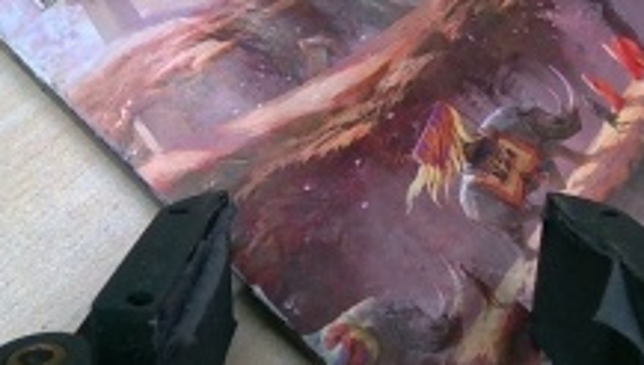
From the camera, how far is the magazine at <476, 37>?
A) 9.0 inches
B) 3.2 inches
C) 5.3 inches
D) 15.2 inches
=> C) 5.3 inches
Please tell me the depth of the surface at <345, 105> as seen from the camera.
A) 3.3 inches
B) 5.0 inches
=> B) 5.0 inches
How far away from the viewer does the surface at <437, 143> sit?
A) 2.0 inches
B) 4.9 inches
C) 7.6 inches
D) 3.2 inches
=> B) 4.9 inches
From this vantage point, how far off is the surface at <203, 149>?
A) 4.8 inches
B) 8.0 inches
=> A) 4.8 inches
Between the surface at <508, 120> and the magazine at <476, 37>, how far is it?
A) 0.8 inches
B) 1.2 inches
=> A) 0.8 inches
